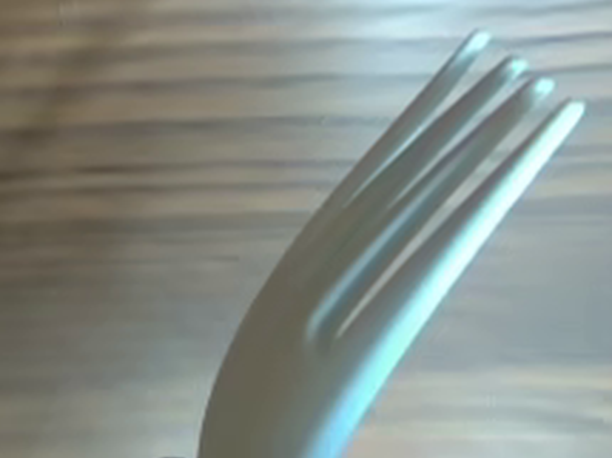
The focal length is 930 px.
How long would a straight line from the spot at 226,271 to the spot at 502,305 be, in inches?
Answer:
around 2.2 in
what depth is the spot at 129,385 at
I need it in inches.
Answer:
around 7.5 in
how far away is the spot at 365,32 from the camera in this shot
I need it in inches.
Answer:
around 6.7 in
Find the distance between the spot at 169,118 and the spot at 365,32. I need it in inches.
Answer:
around 1.6 in
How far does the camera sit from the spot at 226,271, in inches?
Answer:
around 7.2 in
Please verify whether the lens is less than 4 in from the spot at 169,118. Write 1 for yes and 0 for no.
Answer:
0
